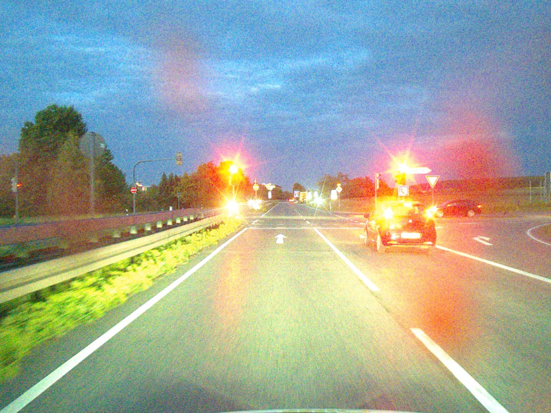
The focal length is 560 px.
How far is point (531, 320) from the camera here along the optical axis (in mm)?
6926

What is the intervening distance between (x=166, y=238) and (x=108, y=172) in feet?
169

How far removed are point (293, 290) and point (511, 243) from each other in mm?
12664

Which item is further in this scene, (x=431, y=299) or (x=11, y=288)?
(x=431, y=299)

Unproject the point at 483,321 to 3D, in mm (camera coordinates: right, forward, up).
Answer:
(2639, 6964, -1388)

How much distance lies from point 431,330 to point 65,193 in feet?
177

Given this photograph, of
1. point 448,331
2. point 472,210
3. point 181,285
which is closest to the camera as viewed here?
point 448,331

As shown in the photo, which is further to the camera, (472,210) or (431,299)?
(472,210)

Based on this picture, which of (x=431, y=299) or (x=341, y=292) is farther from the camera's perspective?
(x=341, y=292)

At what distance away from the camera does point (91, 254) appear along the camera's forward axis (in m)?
8.40

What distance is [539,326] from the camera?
668 centimetres

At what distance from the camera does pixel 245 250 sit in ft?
54.2

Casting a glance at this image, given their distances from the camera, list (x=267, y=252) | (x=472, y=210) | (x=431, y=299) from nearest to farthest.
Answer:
(x=431, y=299) → (x=267, y=252) → (x=472, y=210)

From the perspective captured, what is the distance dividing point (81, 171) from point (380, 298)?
5111 centimetres

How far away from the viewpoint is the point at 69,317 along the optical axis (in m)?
6.52

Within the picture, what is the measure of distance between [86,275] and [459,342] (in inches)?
212

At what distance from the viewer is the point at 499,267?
12500 mm

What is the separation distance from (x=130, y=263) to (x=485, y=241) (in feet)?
46.5

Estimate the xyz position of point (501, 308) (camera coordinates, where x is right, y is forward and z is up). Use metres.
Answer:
(3.20, 7.75, -1.38)

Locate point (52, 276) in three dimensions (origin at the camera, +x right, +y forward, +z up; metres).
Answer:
(-2.78, 7.05, -0.84)

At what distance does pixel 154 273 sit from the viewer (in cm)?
1023

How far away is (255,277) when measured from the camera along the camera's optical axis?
430 inches

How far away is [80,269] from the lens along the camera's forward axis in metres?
7.97
